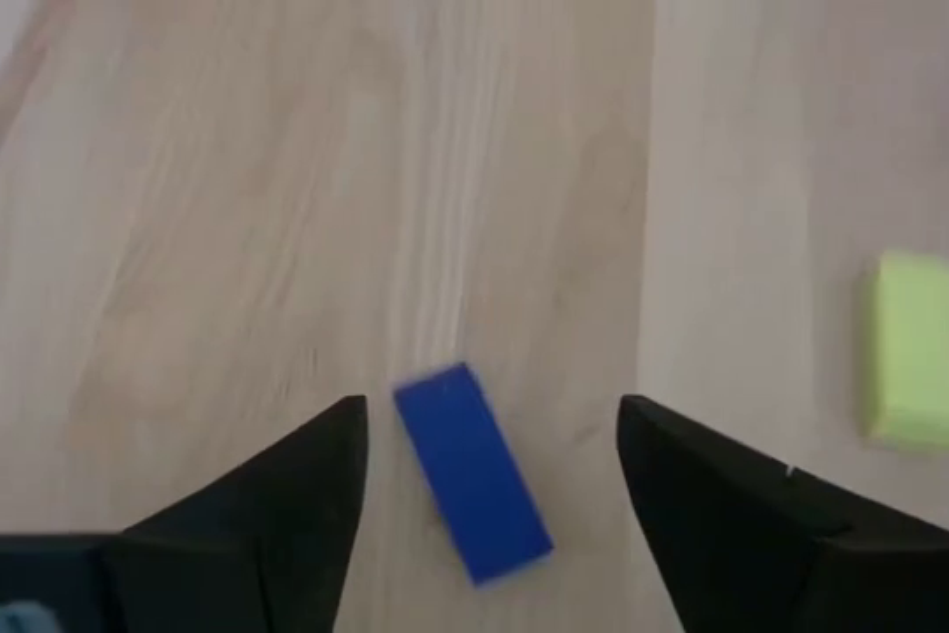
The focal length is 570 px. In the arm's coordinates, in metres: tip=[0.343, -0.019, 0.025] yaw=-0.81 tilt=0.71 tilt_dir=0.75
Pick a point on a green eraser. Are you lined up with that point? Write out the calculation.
Green eraser: pixel (920, 282)
Where the gripper would land, going straight down: (477, 438)
Error right in the picture ~ 0.125 m
Error up in the picture ~ 0.044 m
Picture right, in the arm's axes = (cos(yaw), sin(yaw)) = (cos(-0.81), sin(-0.81)) = (0.689, -0.724)
Picture up, in the arm's axes = (-sin(yaw), cos(yaw)) = (0.724, 0.689)
Move = error right * picture right + error up * picture up = 0.125 * (0.689, -0.724) + 0.044 * (0.724, 0.689) = (0.118, -0.060) m
Goal = tip + move = (0.343, -0.019) + (0.118, -0.060) = (0.461, -0.079) m
Length of the move = sqrt(0.118**2 + (-0.060)**2) = 0.132 m
Lined up (within 0.02 m)? 0.132 >= 0.02, so no
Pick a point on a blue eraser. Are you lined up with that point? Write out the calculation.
Blue eraser: pixel (482, 498)
Where the gripper would land, going straight down: (477, 438)
Error right in the picture ~ 0.002 m
Error up in the picture ~ -0.014 m
Picture right, in the arm's axes = (cos(yaw), sin(yaw)) = (cos(-0.81), sin(-0.81)) = (0.689, -0.724)
Picture up, in the arm's axes = (-sin(yaw), cos(yaw)) = (0.724, 0.689)
Move = error right * picture right + error up * picture up = 0.002 * (0.689, -0.724) + (-0.014) * (0.724, 0.689) = (-0.009, -0.011) m
Goal = tip + move = (0.343, -0.019) + (-0.009, -0.011) = (0.334, -0.030) m
Length of the move = sqrt((-0.009)**2 + (-0.011)**2) = 0.014 m
Lined up (within 0.02 m)? 0.014 < 0.02, so yes
